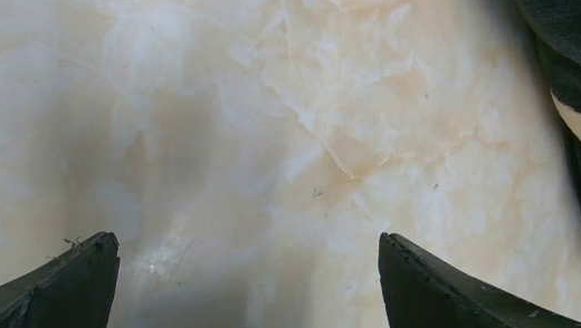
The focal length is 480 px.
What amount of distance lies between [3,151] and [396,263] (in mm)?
131

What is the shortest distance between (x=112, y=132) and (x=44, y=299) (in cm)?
9.4

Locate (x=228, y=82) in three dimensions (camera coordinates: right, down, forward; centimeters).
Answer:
(-2.6, -3.4, 20.2)

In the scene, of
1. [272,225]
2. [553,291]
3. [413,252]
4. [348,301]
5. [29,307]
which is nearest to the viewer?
[29,307]

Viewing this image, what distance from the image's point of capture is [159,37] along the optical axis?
0.602ft

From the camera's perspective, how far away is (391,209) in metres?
0.266

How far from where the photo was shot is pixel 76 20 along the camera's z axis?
16.5 cm

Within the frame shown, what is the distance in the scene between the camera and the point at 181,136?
0.628 ft

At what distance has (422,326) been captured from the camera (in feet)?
0.373

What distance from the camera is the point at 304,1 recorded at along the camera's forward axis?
0.729 ft

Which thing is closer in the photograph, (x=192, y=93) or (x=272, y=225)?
(x=192, y=93)

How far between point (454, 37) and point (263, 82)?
131 mm

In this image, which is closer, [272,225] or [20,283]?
[20,283]

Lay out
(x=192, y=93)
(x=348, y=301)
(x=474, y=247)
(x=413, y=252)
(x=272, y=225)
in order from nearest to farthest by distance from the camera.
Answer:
(x=413, y=252) → (x=192, y=93) → (x=272, y=225) → (x=348, y=301) → (x=474, y=247)

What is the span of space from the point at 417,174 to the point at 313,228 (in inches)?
3.00

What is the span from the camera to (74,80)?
0.545ft

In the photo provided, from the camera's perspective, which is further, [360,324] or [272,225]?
[360,324]

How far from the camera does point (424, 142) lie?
277 millimetres

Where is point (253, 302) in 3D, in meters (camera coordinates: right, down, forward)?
(-0.017, 0.064, 0.218)

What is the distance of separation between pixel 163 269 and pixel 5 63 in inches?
3.77

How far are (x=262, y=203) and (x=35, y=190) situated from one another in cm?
9.5

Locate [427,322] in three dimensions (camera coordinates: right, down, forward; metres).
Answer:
(0.031, 0.036, 0.111)

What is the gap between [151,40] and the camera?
181mm
